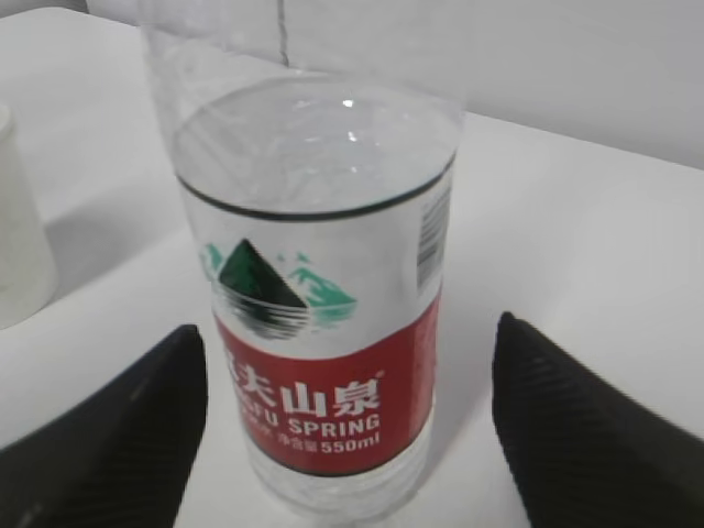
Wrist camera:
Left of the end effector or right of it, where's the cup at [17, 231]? left
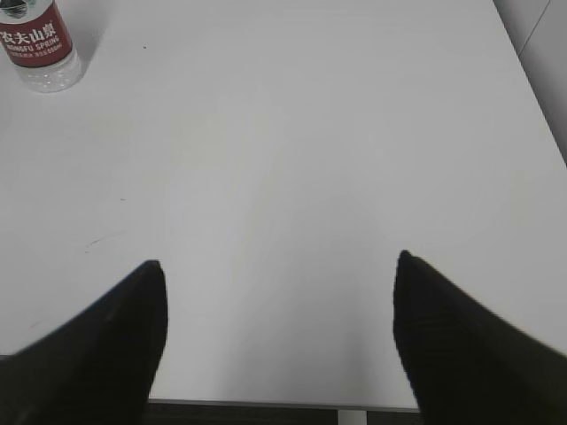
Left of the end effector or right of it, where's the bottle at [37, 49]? left
